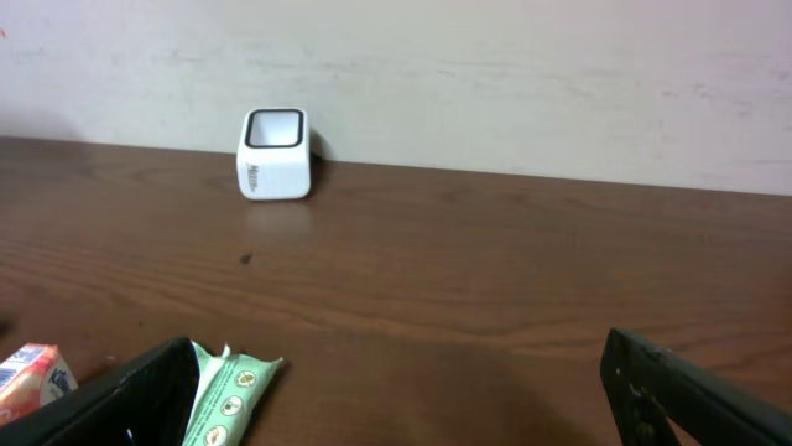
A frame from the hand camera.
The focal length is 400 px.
Counting pixel columns from the left edge, does the white barcode scanner come after the middle column?
1) yes
2) no
2)
If depth keying removed only the more distant of the white barcode scanner and the green packet seen at column 235, row 376, would the green packet seen at column 235, row 376 stay in the picture?
1) yes
2) no
1)
Would lifting the green packet seen at column 235, row 376 straight up in the picture leave it on the right side of the image?
1) no
2) yes
1)
